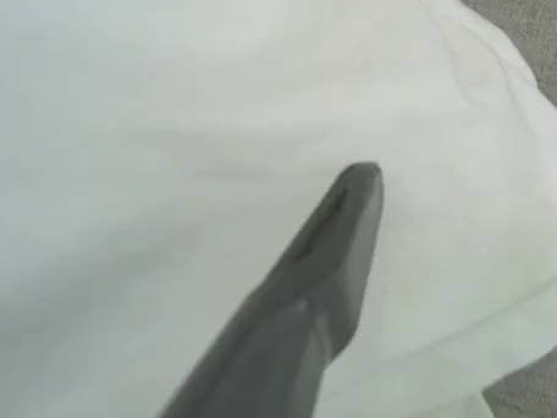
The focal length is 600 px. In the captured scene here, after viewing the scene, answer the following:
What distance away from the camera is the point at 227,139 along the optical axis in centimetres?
15.2

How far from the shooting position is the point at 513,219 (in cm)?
13.1

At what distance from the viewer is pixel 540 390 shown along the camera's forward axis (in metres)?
0.141

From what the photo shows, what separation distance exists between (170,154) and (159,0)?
3.9cm

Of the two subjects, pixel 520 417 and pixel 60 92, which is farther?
pixel 60 92

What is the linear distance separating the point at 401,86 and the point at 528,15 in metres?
0.060

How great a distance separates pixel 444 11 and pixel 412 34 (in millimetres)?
17

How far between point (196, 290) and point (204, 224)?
15mm

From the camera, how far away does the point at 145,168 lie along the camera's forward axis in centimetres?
15.5

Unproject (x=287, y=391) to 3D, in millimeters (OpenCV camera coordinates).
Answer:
(2, 22, 78)

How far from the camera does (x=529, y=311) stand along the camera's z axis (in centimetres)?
13.2

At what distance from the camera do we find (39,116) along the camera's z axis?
162 mm

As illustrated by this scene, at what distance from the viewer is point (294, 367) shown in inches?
3.16

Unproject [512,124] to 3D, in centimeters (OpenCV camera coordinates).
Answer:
(5.4, -1.9, 13.5)

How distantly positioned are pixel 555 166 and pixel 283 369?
0.089m

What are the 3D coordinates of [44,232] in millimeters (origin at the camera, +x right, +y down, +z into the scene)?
(-48, 4, 153)

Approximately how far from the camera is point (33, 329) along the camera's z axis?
149 mm

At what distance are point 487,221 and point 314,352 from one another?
6.5 centimetres

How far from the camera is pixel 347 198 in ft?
0.332
